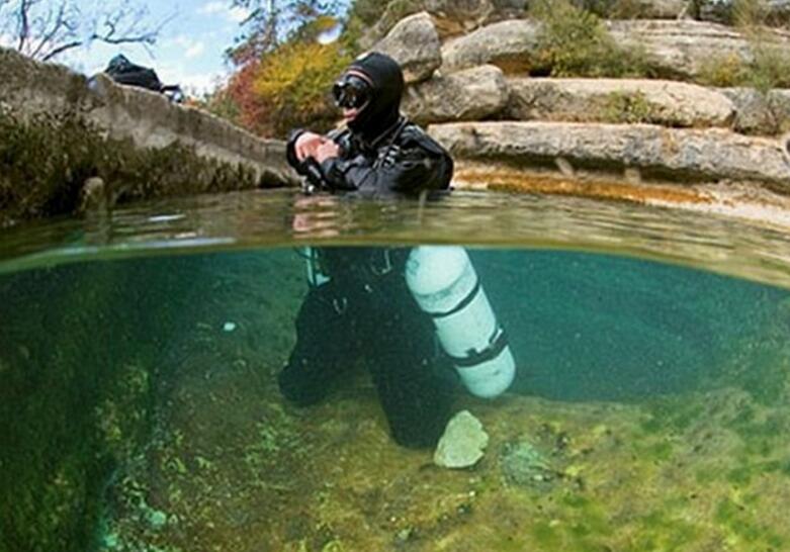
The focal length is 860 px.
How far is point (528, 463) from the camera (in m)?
3.387
